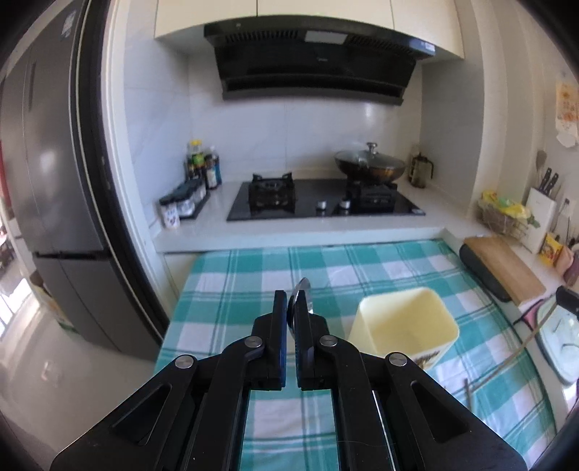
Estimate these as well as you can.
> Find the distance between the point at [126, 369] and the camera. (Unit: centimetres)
91.9 cm
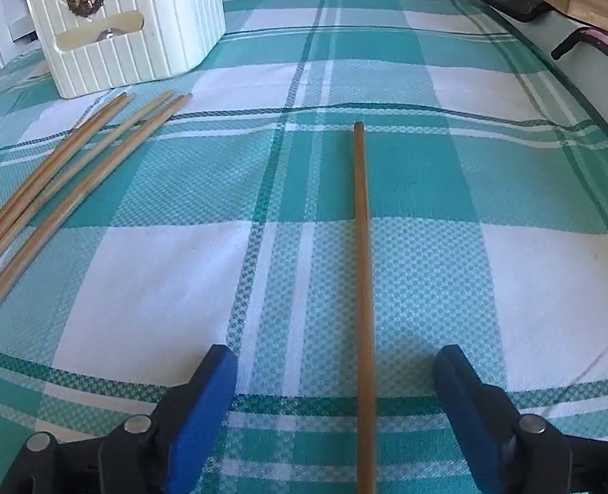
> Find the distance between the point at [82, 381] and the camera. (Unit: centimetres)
11.7 cm
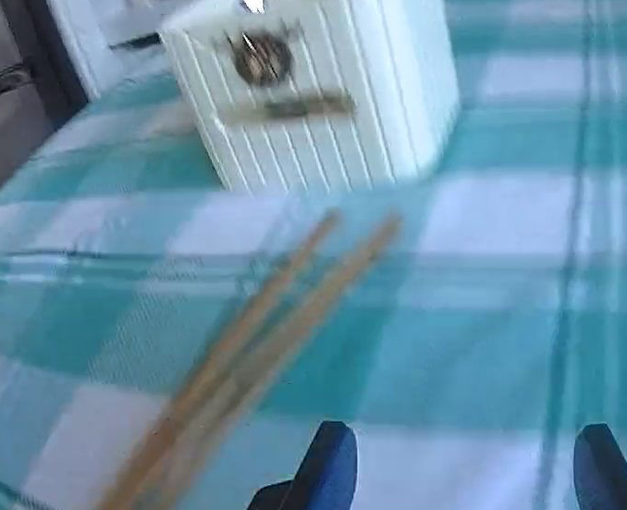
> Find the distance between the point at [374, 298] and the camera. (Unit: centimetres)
27.3 cm
